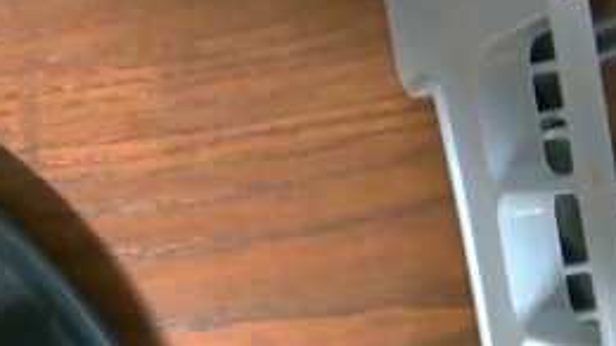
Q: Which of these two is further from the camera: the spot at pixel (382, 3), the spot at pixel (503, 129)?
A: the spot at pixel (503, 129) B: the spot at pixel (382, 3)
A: B: the spot at pixel (382, 3)
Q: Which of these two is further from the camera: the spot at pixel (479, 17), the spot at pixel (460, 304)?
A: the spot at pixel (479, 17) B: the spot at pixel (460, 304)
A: B: the spot at pixel (460, 304)
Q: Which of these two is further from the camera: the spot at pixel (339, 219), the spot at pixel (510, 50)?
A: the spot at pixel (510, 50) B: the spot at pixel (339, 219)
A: B: the spot at pixel (339, 219)
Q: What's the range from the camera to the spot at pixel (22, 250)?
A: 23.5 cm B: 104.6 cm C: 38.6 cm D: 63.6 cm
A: A: 23.5 cm
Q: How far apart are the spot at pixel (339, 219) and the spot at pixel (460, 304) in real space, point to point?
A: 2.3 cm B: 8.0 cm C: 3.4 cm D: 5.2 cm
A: D: 5.2 cm
